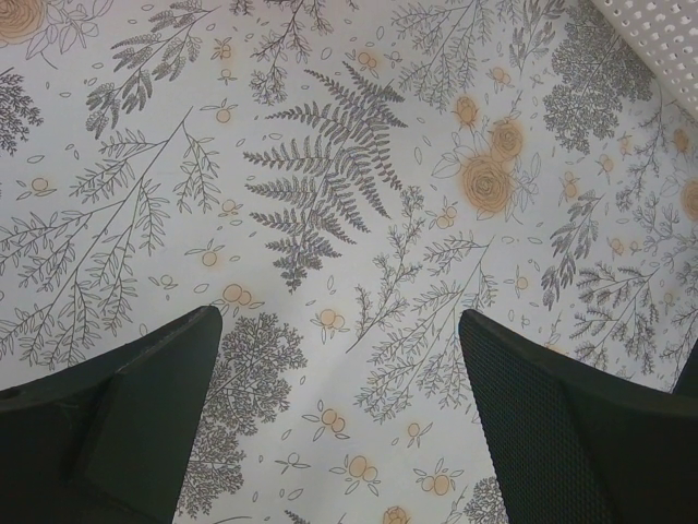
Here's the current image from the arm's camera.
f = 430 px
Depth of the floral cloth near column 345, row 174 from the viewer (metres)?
Roughly 0.280 meters

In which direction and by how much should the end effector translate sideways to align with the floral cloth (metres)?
0.004 meters right

